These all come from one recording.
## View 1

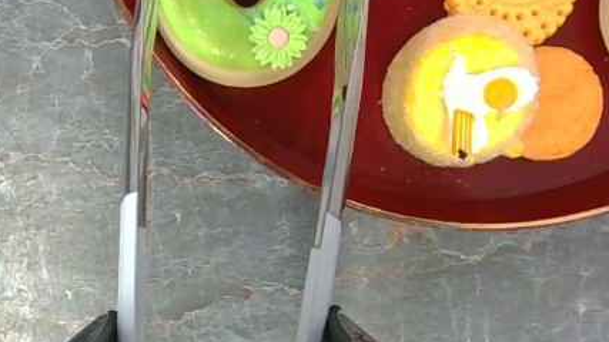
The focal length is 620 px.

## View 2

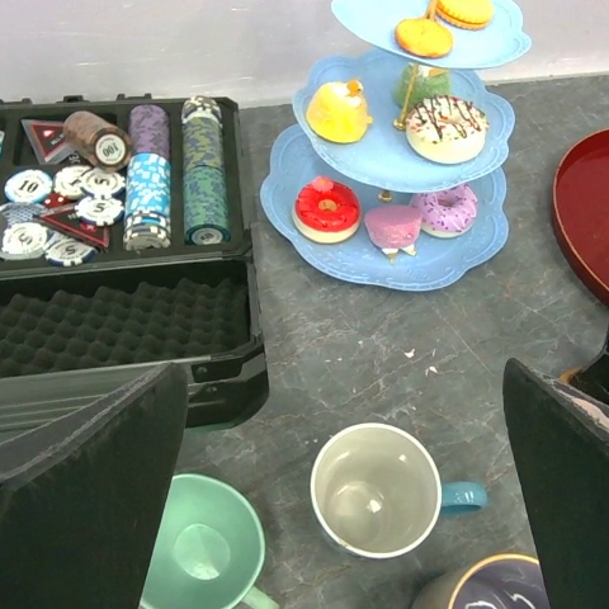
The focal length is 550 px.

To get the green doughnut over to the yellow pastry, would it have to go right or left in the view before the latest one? Right.
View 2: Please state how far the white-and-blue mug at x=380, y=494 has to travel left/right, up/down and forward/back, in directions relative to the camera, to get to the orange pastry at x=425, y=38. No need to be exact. 0.03 metres to the right, then 0.34 metres up, then 0.03 metres back.
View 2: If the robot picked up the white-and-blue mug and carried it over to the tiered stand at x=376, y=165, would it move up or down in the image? Up.
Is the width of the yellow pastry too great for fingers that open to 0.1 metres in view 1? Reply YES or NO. NO.
